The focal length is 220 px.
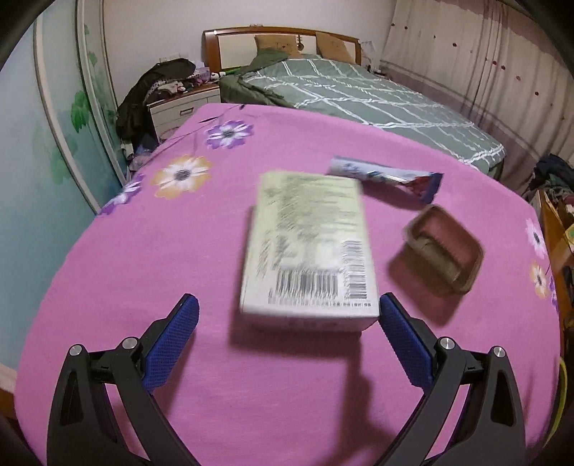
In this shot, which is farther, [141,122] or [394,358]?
[141,122]

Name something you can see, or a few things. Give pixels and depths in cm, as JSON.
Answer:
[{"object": "brown plastic tray", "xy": [443, 247], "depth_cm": 16.4}, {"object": "blue-white snack wrapper", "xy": [387, 177], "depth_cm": 19.5}, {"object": "pink flowered tablecloth", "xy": [144, 287], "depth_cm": 13.6}, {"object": "nightstand", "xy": [179, 106], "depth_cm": 134.0}, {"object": "pale green carton box", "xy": [309, 247], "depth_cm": 12.6}]

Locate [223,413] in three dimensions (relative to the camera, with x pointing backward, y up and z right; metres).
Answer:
(-0.090, -0.099, -0.034)

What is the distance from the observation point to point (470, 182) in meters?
0.22

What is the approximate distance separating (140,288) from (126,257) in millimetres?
36

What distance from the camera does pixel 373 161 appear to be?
233 millimetres

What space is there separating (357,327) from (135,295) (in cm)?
15.2

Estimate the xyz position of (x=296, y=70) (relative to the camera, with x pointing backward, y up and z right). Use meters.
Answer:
(-1.432, 1.357, 0.097)

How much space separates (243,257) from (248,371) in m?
0.08

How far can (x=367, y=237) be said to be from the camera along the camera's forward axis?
0.435ft

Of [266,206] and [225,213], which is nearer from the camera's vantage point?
[266,206]

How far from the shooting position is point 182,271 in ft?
0.48

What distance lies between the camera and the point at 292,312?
0.337ft

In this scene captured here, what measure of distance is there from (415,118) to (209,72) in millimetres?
1646

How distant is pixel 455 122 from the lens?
1.12 m

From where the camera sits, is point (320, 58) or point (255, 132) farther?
point (320, 58)

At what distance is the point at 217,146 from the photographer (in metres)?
0.25

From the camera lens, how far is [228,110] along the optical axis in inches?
11.64
